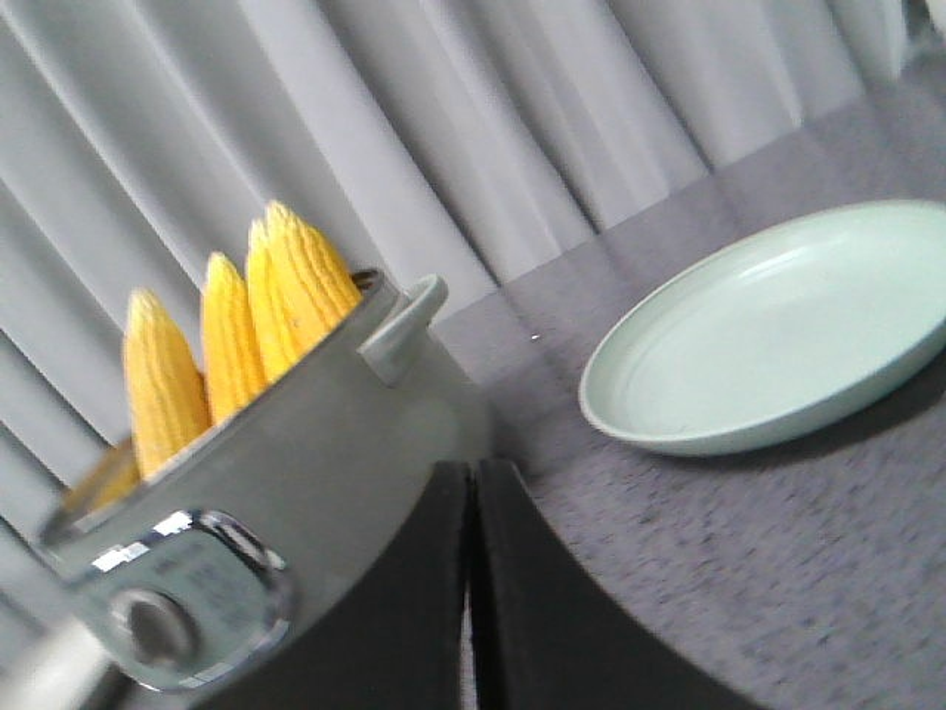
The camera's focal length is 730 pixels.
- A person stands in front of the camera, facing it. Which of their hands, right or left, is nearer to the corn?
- Right
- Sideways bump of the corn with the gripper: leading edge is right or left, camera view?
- Left
